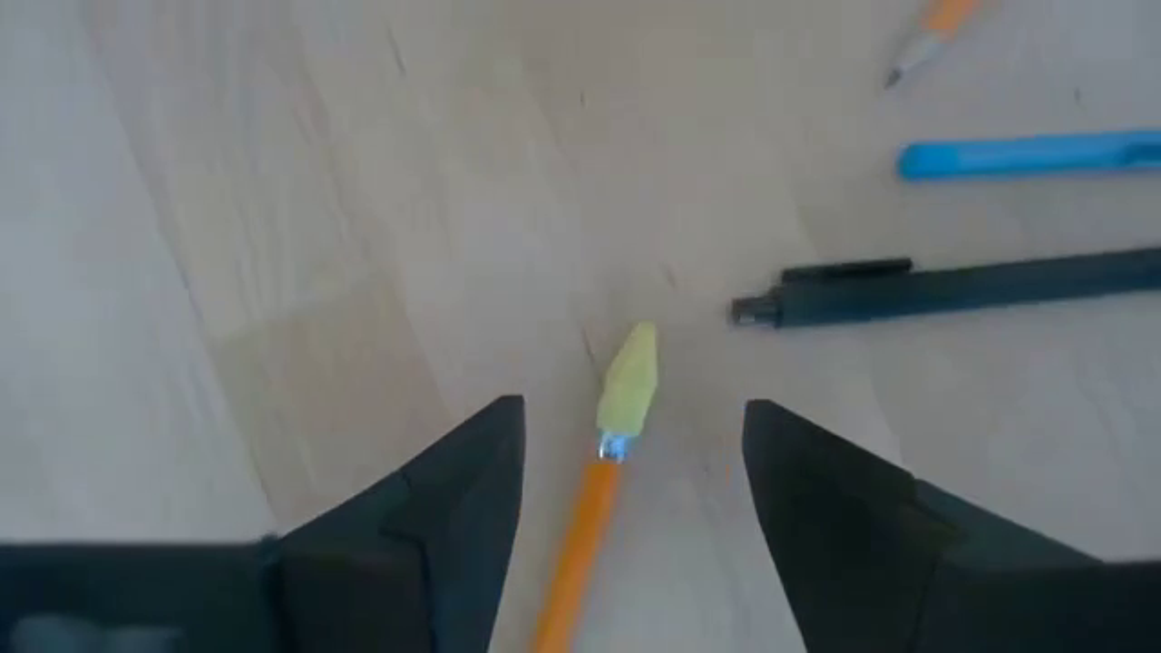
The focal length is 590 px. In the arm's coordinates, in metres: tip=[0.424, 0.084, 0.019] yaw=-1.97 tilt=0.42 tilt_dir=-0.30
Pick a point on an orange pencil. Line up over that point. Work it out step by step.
Orange pencil: at (630, 378)
Spot straight below the gripper: (636, 415)
Error right in the picture ≈ -0.001 m
Error up in the picture ≈ 0.008 m
Picture right, in the arm's axes = (cos(yaw), sin(yaw)) = (cos(-1.97), sin(-1.97)) = (-0.389, -0.921)
Picture up, in the arm's axes = (-sin(yaw), cos(yaw)) = (0.921, -0.389)
Move = error right · picture right + error up · picture up = -0.001 · (-0.389, -0.921) + 0.008 · (0.921, -0.389) = (0.008, -0.002) m
New position = tip + move = (0.424, 0.084) + (0.008, -0.002) = (0.432, 0.082) m
Distance to move = √(0.008² + (-0.002)²) = 0.008 m
Lined up already (within 0.02 m)? 0.008 < 0.02, so yes
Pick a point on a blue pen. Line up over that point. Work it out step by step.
Blue pen: at (1121, 151)
Spot straight below the gripper: (636, 415)
Error right in the picture ≈ 0.112 m
Error up in the picture ≈ 0.061 m
Picture right, in the arm's axes = (cos(yaw), sin(yaw)) = (cos(-1.97), sin(-1.97)) = (-0.389, -0.921)
Picture up, in the arm's axes = (-sin(yaw), cos(yaw)) = (0.921, -0.389)
Move = error right · picture right + error up · picture up = 0.112 · (-0.389, -0.921) + 0.061 · (0.921, -0.389) = (0.013, -0.127) m
New position = tip + move = (0.424, 0.084) + (0.013, -0.127) = (0.437, -0.043) m
Distance to move = √(0.013² + (-0.127)²) = 0.128 m
Lined up already (within 0.02 m)? 0.128 ≥ 0.02, so no
